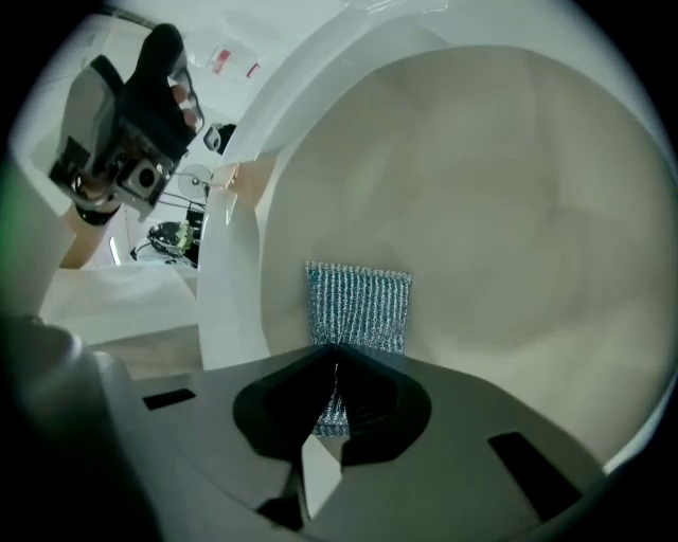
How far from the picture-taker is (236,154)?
23.7 centimetres

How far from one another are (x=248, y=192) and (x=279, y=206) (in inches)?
2.07

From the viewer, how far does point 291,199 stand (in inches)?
4.61

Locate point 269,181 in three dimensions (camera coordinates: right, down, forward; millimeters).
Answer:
(-60, -75, 122)

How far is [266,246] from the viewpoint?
121 mm

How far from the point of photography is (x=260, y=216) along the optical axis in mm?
124

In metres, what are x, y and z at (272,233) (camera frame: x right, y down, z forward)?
(-0.054, -0.028, 0.123)

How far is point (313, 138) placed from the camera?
10.3cm

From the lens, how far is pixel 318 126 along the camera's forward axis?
0.098 meters

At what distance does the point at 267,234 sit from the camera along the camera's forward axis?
12.0cm

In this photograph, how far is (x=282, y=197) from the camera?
0.116 meters

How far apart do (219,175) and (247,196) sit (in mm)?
84

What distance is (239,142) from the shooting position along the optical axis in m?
0.229

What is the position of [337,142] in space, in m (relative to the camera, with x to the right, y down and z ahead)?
(-0.001, -0.099, 0.107)
